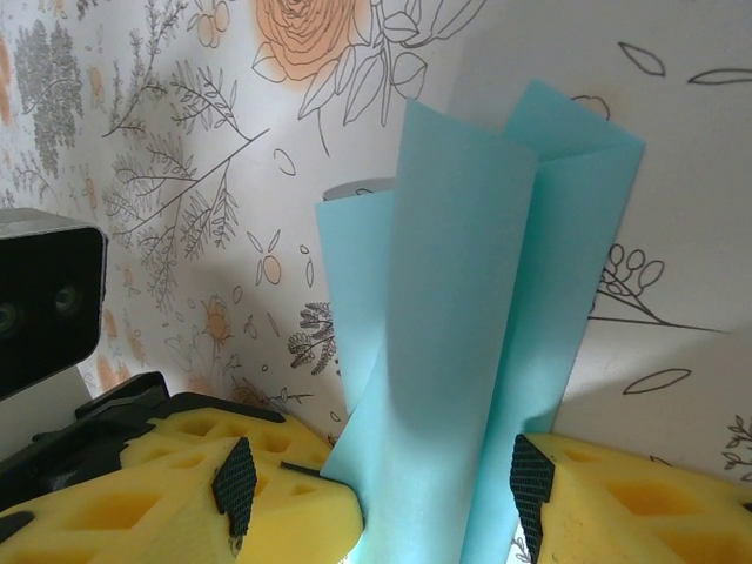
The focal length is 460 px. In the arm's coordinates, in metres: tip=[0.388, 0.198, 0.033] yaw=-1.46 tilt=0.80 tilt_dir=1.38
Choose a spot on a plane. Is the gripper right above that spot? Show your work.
Plane: at (470, 353)
Going straight down, the gripper lands at: (398, 448)
Error right in the picture: about 0.015 m
Error up in the picture: about 0.024 m
Picture right, in the arm's axes = (cos(yaw), sin(yaw)) = (cos(-1.46), sin(-1.46)) = (0.111, -0.994)
Picture up, in the arm's axes = (-sin(yaw), cos(yaw)) = (0.994, 0.111)
Move = error right * picture right + error up * picture up = 0.015 * (0.111, -0.994) + 0.024 * (0.994, 0.111) = (0.026, -0.012) m
Target = tip + move = (0.388, 0.198) + (0.026, -0.012) = (0.414, 0.186) m
Distance to move = sqrt(0.026^2 + (-0.012)^2) = 0.029 m
Lined up (within 0.02 m)? 0.029 >= 0.02, so no
